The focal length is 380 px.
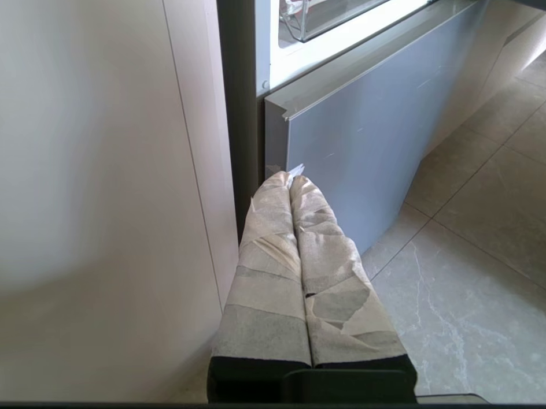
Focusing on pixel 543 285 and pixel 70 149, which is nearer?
pixel 70 149

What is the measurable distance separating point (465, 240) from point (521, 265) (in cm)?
19.0

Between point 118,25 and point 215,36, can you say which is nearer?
point 118,25

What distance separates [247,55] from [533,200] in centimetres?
151.0

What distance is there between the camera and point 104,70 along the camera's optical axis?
0.354 m

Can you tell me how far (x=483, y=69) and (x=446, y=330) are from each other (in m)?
0.940

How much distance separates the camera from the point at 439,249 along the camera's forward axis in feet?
4.464

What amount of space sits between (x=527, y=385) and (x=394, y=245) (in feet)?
1.761

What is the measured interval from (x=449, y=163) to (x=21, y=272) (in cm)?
164.6

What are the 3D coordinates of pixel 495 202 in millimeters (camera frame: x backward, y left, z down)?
(-1521, -872, -8)

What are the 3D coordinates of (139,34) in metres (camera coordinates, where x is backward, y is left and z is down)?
(-0.359, 0.129, -0.164)

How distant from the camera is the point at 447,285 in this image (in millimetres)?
1266

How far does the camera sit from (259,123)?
0.554m

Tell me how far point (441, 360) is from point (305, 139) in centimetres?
88.7

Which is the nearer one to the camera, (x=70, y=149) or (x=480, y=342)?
(x=70, y=149)

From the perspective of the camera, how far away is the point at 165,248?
1.952 feet

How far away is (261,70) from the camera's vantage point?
1.639 ft

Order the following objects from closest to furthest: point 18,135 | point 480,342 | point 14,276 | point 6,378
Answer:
point 18,135 → point 14,276 → point 6,378 → point 480,342

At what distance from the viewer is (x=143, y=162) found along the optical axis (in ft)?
1.501

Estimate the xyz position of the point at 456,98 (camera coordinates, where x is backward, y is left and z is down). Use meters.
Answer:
(-1.348, -0.635, -0.371)

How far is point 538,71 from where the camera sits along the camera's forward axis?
2.190 meters

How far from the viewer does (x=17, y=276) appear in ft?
1.352

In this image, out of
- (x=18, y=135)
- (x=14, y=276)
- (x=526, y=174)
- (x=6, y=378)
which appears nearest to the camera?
(x=18, y=135)
